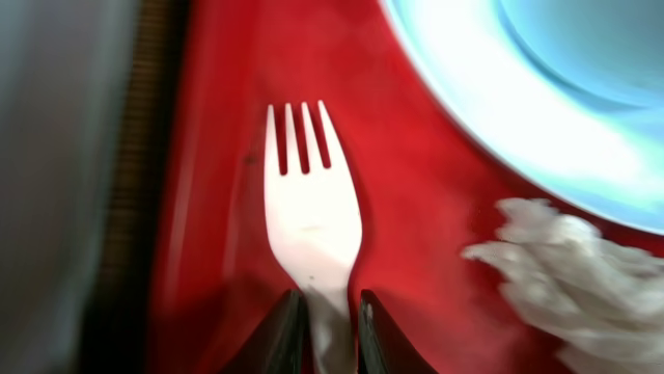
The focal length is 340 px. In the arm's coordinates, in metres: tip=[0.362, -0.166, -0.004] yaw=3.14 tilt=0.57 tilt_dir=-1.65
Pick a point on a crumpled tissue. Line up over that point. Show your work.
Crumpled tissue: at (565, 275)
Going straight down, the gripper lands at: (328, 303)
Offset right in the image ≈ 0.060 m
Offset up in the image ≈ 0.011 m
Image right, in the arm's axes = (cos(yaw), sin(yaw)) = (cos(3.14), sin(3.14)) = (-1.000, 0.002)
Image up, in the arm's axes = (-sin(yaw), cos(yaw)) = (-0.002, -1.000)
Move = offset right × image right + offset up × image up = 0.060 × (-1.000, 0.002) + 0.011 × (-0.002, -1.000) = (-0.060, -0.011) m
Goal = tip + move = (0.362, -0.166) + (-0.060, -0.011) = (0.302, -0.177) m
Distance to move = √((-0.060)² + (-0.011)²) = 0.061 m
Lined up before moving (within 0.02 m)? 0.061 ≥ 0.02, so no
